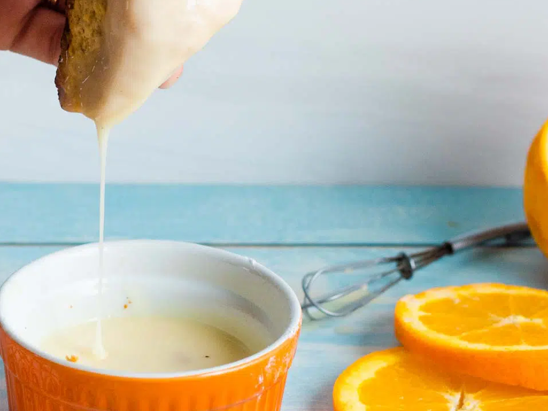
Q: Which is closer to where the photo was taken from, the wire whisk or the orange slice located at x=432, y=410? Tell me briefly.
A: The closer one is the orange slice.
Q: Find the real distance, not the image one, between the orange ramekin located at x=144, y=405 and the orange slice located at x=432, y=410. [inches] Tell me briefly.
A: ~4.1 in
